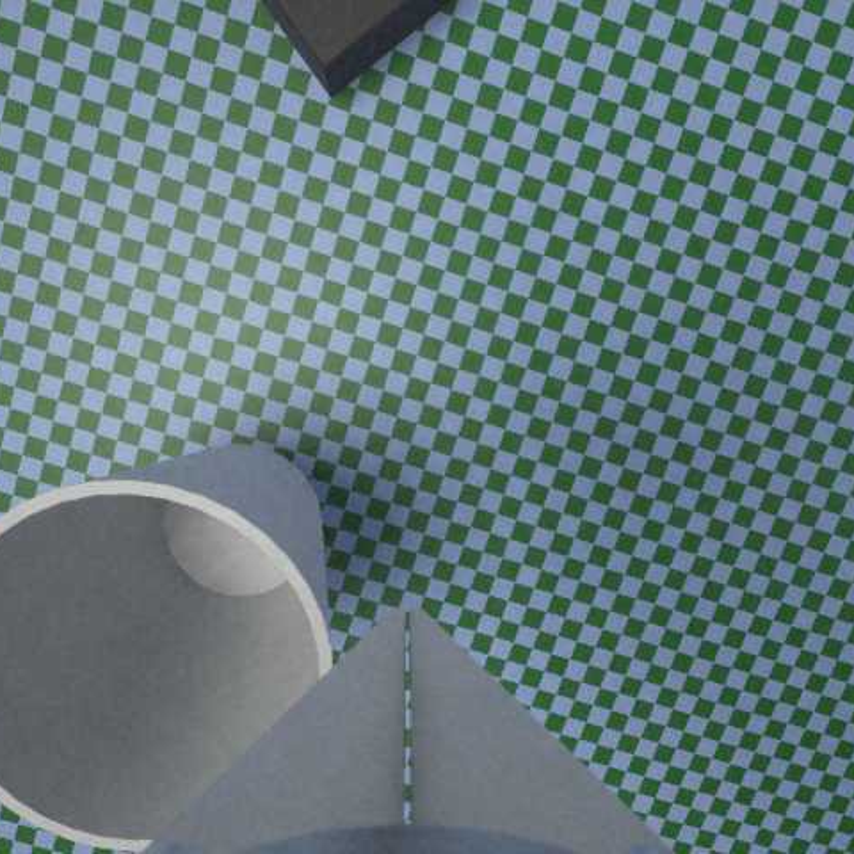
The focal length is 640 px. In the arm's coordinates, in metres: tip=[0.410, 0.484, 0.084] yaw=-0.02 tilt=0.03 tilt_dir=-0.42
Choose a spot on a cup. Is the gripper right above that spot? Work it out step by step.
Cup: pixel (130, 639)
Going straight down, the gripper lands at: (397, 482)
Error right in the image ≈ -0.087 m
Error up in the image ≈ -0.039 m
Image right, in the arm's axes = (cos(yaw), sin(yaw)) = (cos(-0.02), sin(-0.02)) = (1.000, -0.020)
Image up, in the arm's axes = (-sin(yaw), cos(yaw)) = (0.020, 1.000)
Move = error right × image right + error up × image up = -0.087 × (1.000, -0.020) + (-0.039) × (0.020, 1.000) = (-0.088, -0.037) m
Goal = tip + move = (0.410, 0.484) + (-0.088, -0.037) = (0.322, 0.447) m
Length of the move = √((-0.088)² + (-0.037)²) = 0.095 m
Lined up (within 0.02 m)? 0.095 ≥ 0.02, so no
